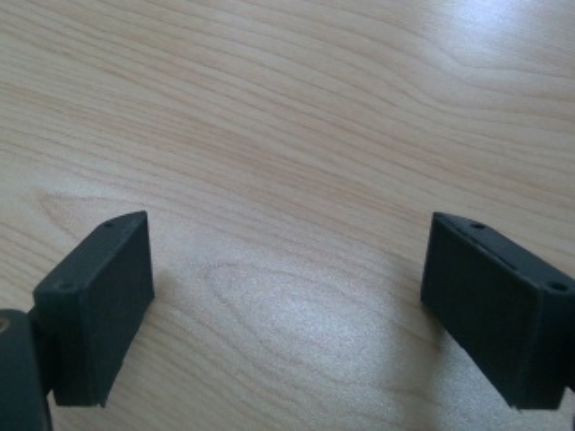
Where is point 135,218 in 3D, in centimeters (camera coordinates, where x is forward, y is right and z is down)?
(8.4, -3.4, 0.1)

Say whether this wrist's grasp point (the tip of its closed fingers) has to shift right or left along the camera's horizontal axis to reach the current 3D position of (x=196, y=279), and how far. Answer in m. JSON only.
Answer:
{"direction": "left", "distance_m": 0.024}

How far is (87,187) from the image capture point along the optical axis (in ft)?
0.38

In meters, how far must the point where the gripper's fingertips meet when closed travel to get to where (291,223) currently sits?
0.006

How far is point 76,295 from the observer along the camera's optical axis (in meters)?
0.06

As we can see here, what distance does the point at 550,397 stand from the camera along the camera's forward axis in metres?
0.07

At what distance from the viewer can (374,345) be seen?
10.0 cm

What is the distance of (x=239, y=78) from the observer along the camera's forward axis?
5.77 inches

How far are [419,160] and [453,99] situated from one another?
0.03 metres

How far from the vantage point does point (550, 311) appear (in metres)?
0.06

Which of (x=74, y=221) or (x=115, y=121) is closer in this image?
(x=74, y=221)

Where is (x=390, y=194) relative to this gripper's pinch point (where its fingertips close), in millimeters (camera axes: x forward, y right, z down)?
(12, 33, -13)

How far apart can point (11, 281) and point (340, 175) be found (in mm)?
101

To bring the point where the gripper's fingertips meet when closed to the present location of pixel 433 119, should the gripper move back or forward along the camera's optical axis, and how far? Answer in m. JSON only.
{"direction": "forward", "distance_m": 0.030}

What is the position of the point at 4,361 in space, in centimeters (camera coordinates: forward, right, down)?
(5.0, -3.9, 2.0)

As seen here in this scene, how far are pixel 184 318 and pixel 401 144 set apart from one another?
0.295 feet

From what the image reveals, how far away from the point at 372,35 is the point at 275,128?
0.219 ft

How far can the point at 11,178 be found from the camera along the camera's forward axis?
116 millimetres

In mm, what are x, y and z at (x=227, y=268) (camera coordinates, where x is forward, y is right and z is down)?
(107, -17, 15)

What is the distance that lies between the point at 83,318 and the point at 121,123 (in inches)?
3.57

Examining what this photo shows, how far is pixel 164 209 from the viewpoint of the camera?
0.12 metres

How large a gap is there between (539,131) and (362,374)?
4.23 inches

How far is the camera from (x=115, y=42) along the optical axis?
0.502ft

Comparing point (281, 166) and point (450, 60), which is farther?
point (450, 60)

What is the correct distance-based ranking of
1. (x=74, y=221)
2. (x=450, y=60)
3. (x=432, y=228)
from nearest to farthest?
(x=432, y=228) < (x=74, y=221) < (x=450, y=60)

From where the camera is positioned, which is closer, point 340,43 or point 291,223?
point 291,223

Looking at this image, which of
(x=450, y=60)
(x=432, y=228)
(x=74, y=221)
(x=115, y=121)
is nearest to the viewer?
(x=432, y=228)
